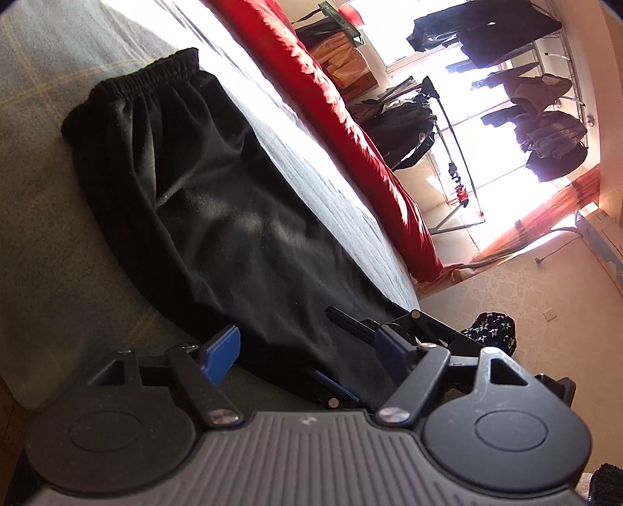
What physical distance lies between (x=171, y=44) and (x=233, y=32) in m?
0.44

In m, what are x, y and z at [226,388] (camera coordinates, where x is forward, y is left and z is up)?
(0.143, 0.045, -0.068)

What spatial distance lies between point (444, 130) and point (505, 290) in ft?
4.90

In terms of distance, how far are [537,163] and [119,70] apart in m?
2.38

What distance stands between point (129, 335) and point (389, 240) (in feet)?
3.22

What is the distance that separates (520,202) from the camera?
2264 millimetres

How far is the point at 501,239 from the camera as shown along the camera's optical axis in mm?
1977

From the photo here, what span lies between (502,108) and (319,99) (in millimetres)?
2506

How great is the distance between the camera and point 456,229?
2435mm

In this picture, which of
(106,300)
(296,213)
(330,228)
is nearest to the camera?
(106,300)

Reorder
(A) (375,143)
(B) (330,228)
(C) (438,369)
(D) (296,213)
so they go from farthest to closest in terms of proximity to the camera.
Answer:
(A) (375,143), (B) (330,228), (D) (296,213), (C) (438,369)

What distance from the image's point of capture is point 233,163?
21.8cm

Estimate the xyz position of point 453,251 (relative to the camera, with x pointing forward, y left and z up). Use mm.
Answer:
(2389, -1300, 110)

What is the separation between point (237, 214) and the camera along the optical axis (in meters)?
0.21

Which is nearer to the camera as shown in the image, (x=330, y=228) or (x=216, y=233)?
(x=216, y=233)

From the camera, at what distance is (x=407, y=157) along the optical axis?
1.64 meters

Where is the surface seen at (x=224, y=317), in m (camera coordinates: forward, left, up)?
(0.144, 0.043, -0.028)

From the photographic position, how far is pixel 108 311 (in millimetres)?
104

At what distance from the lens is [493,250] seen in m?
2.00

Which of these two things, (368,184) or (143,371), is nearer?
(143,371)

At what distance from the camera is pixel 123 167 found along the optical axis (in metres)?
0.12

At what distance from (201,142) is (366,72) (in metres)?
1.91

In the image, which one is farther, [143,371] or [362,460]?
[143,371]
